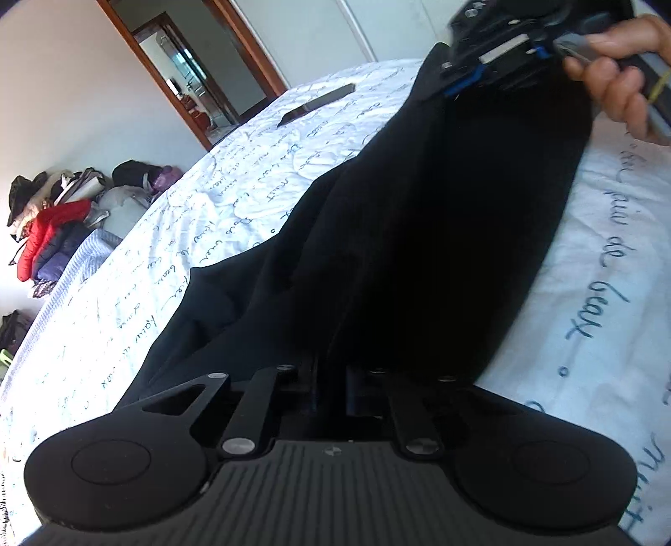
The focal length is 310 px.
- is there a white bed sheet here
- yes
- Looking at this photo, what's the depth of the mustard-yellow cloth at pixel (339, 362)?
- mustard-yellow cloth not visible
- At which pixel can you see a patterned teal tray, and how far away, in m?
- not in frame
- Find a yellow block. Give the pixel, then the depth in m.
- no yellow block visible
